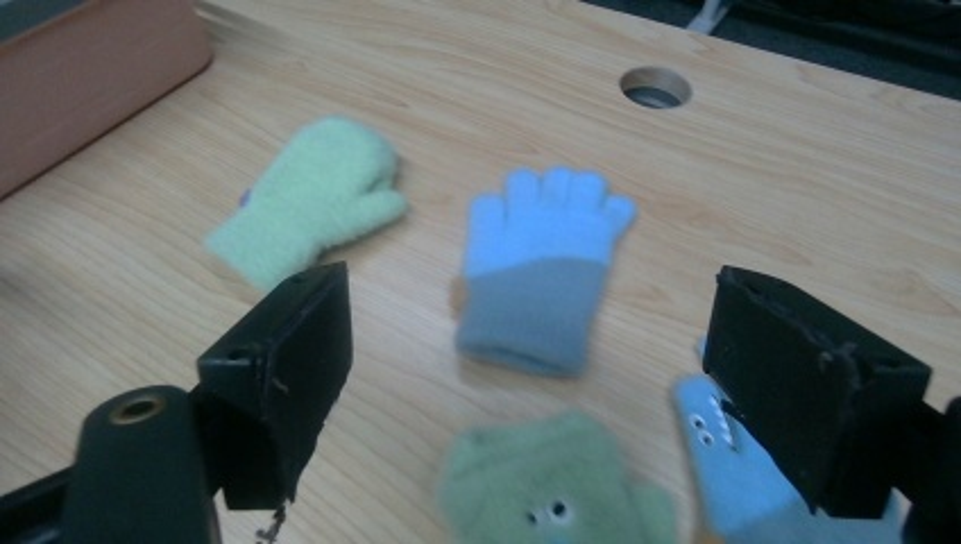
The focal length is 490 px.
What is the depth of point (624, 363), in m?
0.23
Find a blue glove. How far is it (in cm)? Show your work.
Location: (540, 266)
Edges: (468, 242), (603, 288)
Apparent span = √((603 - 468)² + (288 - 242)²) = 143 px
Actual span ≈ 7.3 cm
Distance from the camera = focal length × actual span / apparent span = 490 × 7.3 / 143 = 25.0 cm
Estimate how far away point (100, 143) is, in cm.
31.9
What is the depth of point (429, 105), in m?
0.34
